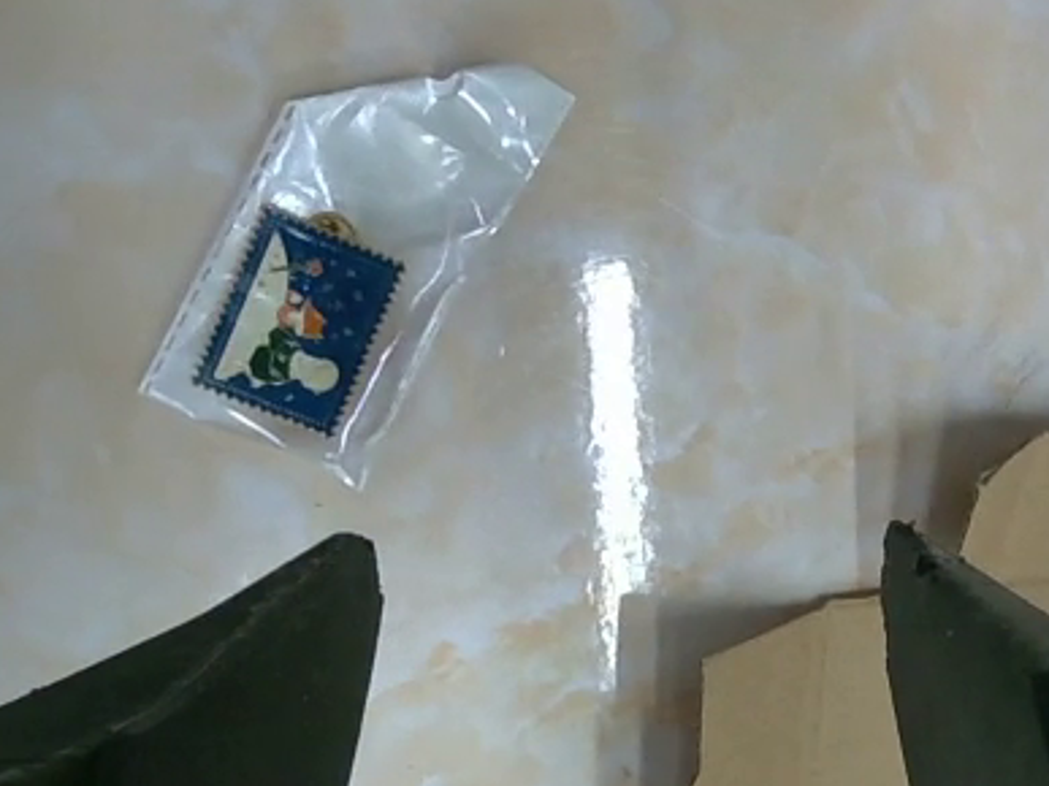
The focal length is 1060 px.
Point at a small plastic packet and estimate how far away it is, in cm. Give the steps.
Position in the image: (378, 188)
Endpoints: (249, 432), (441, 80)
Span in the image = sqrt((441 - 249)^2 + (432 - 80)^2) = 401 px
True span ≈ 8.2 cm
Depth = focal length * true span / span in the image = 1060 * 8.2 / 401 = 21.7 cm
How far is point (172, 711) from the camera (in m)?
0.085
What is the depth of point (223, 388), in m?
0.211
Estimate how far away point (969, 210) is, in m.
0.277
